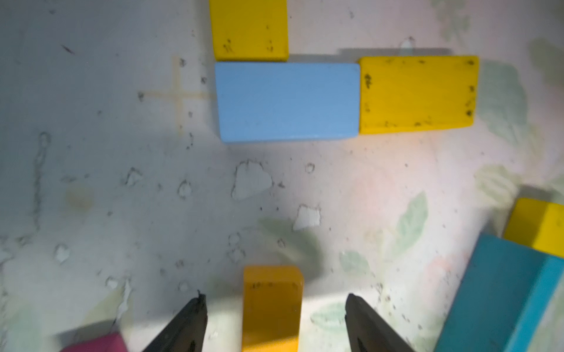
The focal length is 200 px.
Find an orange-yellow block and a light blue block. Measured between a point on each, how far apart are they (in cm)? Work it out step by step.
Orange-yellow block: at (273, 291), depth ~ 9.0 cm
Light blue block: at (279, 100), depth ~ 7.9 cm
Difference in the image plane ~ 7.7 cm
Depth difference = 9.0 - 7.9 = 1.1 cm
Total distance = sqrt(difference in the image plane**2 + depth difference**2) = sqrt(7.7**2 + 1.1**2) = 7.8 cm
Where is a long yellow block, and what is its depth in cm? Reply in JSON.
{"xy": [418, 92], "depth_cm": 8.7}
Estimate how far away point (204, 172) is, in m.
0.09
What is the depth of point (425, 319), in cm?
12.6
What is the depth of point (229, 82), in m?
0.08
